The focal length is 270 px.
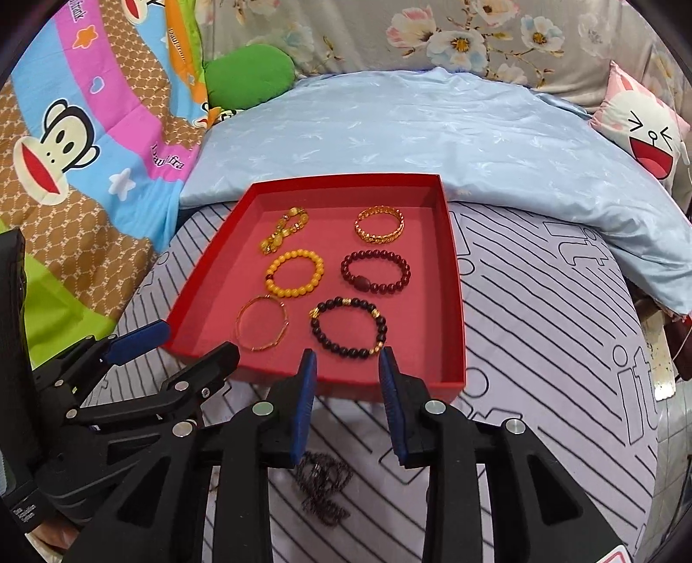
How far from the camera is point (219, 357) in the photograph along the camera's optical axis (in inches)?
5.18

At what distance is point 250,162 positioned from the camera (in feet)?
1.333

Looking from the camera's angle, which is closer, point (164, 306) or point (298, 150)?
point (164, 306)

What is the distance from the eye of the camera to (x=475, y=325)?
0.215 meters

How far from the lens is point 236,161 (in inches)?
16.62

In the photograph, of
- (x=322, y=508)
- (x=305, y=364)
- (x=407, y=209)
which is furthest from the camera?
(x=407, y=209)

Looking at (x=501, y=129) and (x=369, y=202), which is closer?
(x=369, y=202)

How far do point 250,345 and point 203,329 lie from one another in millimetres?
65

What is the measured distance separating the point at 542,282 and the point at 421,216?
6.40 inches

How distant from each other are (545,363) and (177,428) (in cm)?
25.4

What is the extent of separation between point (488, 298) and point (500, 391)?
0.089m

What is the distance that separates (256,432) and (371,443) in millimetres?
135

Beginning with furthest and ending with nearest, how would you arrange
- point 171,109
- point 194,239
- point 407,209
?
point 171,109, point 194,239, point 407,209

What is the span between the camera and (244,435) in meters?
0.063

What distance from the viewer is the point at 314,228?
32.8cm

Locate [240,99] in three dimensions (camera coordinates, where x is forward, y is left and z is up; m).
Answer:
(0.714, 0.357, 0.621)

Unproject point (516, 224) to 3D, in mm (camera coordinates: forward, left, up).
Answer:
(285, -214, 74)

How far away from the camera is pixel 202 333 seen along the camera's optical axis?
25.0 centimetres

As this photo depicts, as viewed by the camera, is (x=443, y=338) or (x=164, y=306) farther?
(x=164, y=306)

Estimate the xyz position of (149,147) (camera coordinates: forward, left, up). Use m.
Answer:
(0.396, 0.404, 0.280)

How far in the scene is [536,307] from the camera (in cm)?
21.2

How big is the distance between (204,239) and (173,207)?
0.121 metres

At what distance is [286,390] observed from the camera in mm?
91
